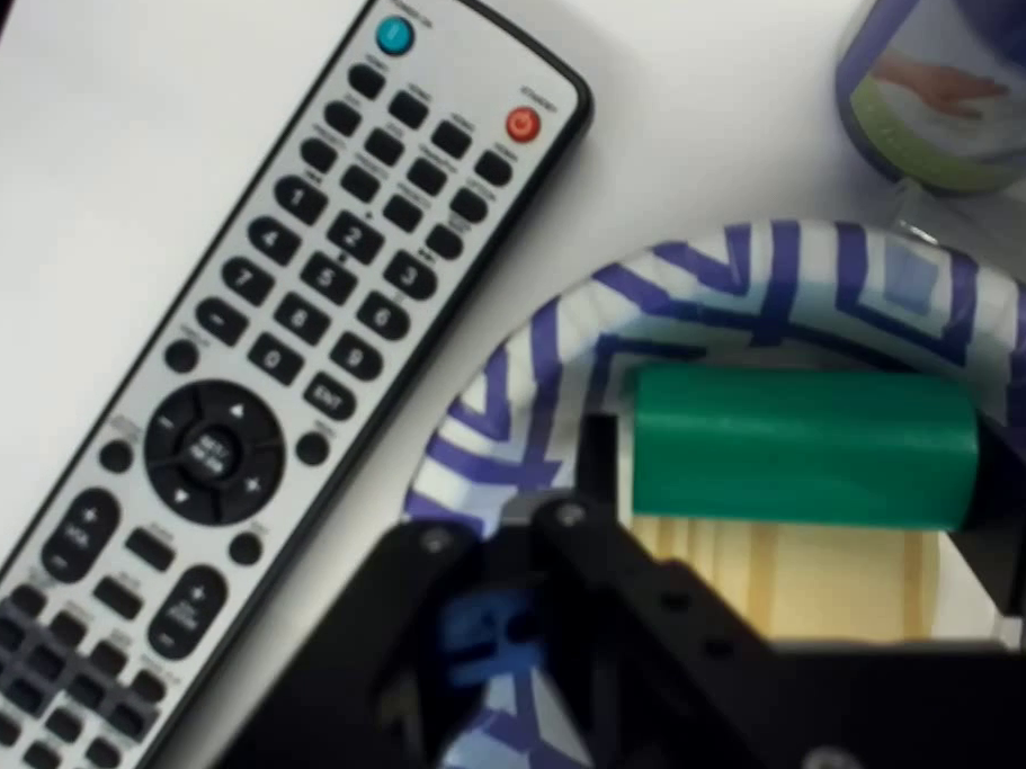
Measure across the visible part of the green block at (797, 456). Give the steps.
True size ≈ 2.8 cm
Edges: (794, 524), (801, 371)
Apparent size = √((801 − 794)² + (524 − 371)²) = 153 px
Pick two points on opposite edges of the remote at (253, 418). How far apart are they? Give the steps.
True size ≈ 4.8 cm
Edges: (144, 347), (340, 474)
Apparent size = √((340 − 144)² + (474 − 347)²) = 234 px
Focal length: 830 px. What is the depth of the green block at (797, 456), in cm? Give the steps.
Depth = focal length × true size ÷ apparent size = 830 × 2.8 ÷ 153 = 15.2 cm
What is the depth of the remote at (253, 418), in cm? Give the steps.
Depth = focal length × true size ÷ apparent size = 830 × 4.8 ÷ 234 = 17.0 cm
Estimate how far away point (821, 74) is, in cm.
18.0
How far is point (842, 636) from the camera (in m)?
0.176
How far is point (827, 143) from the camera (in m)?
0.180
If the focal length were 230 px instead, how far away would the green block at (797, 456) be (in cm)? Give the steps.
Depth = focal length × true size ÷ apparent size = 230 × 2.8 ÷ 153 = 4.2 cm
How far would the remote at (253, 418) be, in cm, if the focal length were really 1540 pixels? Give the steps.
Depth = focal length × true size ÷ apparent size = 1540 × 4.8 ÷ 234 = 31.6 cm
